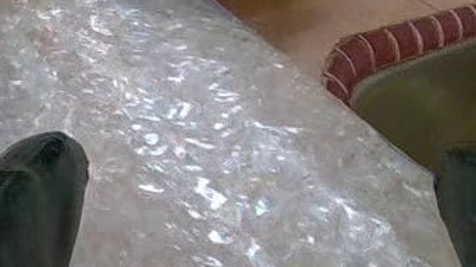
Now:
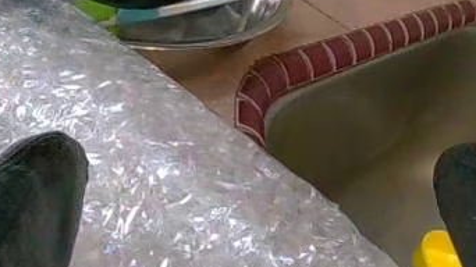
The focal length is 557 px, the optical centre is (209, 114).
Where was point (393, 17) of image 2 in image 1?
out of view
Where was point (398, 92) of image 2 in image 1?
out of view
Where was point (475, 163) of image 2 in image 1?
on the gripper
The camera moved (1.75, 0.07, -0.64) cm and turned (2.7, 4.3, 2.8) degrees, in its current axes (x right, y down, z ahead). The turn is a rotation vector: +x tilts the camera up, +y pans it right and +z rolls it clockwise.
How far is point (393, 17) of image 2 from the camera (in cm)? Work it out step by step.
Same point in image 1: out of view, so can't triangulate
Depth ≈ 34.2 cm
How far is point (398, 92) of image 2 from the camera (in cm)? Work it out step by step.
Same point in image 1: out of view, so can't triangulate
Depth ≈ 36.4 cm
